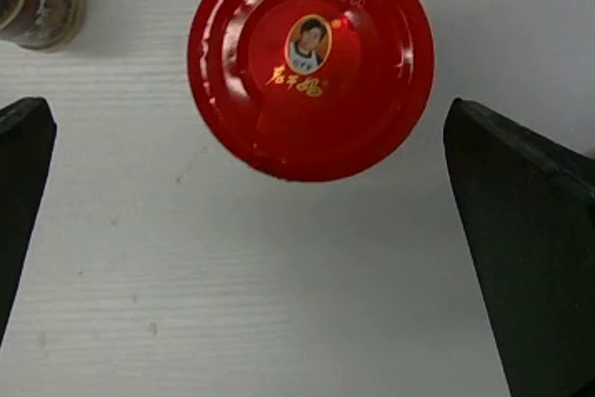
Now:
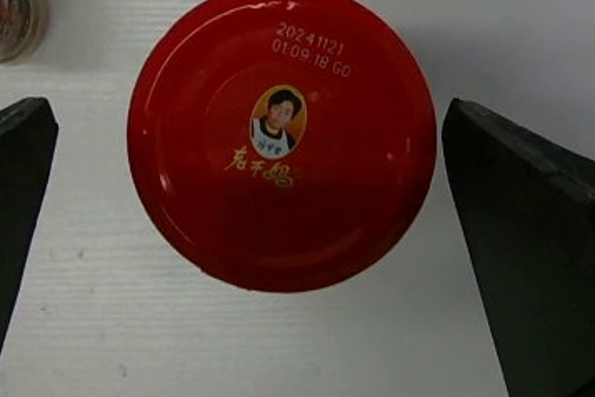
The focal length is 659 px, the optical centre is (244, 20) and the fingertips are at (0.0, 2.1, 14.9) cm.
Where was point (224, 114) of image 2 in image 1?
[265, 40]
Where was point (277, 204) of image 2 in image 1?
[309, 110]
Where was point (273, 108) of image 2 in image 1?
[304, 34]
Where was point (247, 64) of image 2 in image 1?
out of view
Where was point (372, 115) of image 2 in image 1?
[383, 38]
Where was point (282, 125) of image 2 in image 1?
[312, 47]
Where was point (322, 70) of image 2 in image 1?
[342, 3]
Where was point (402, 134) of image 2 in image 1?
[407, 52]
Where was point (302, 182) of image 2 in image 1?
[329, 92]
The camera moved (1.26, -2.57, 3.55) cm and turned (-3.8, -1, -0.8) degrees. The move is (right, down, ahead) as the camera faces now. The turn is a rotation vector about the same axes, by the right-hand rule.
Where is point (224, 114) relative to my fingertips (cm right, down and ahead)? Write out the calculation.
In image 1: (265, 40)
Lens distortion: small
With the camera's turn undone = (265, 40) rotated by (3.8, 1, 0.8) degrees = (277, -3)
Disparity in y = -3 - 114 = -117 px
Pixels from centre = -3 - 20 = -23 px
Depth = (focal length * move down - pixels from centre * move ahead) / disparity = (659 * (-2.57) - (-23) * 3.55) / (-117) = (-1693.63 - (-81.65)) / (-117) = -1611.98 / (-117) = 13.8 cm
Right of the camera = (x - centre x) * depth / focal length = (224 - 244) * 13.8 / 659 = -0.4 cm
Down from the camera = (y - centre y) * depth / focal length = (114 - 20) * 13.8 / 659 = 2.0 cm
From the fingertips = (right, down, depth) - fingertips = (-0.4, 2.0, 13.8) - (0.0, 2.1, 14.9) = (-0.4, -0.1, -1.1) cm
Would the fingertips close on that exact spot? yes
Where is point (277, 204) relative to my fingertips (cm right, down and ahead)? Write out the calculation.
In image 1: (309, 110)
Lens distortion: small
With the camera's turn undone = (309, 110) rotated by (3.8, 1, 0.8) degrees = (319, 67)
Disparity in y = 67 - 204 = -137 px
Pixels from centre = 67 - 20 = 47 px
Depth = (focal length * move down - pixels from centre * move ahead) / disparity = (659 * (-2.57) - 47 * 3.55) / (-137) = (-1693.63 - 166.85) / (-137) = -1860.48 / (-137) = 13.6 cm
Right of the camera = (x - centre x) * depth / focal length = (277 - 244) * 13.6 / 659 = 0.7 cm
Down from the camera = (y - centre y) * depth / focal length = (204 - 20) * 13.6 / 659 = 3.8 cm
From the fingertips = (right, down, depth) - fingertips = (0.7, 3.8, 13.6) - (0.0, 2.1, 14.9) = (0.7, 1.7, -1.3) cm
Would the fingertips close on that exact spot? yes
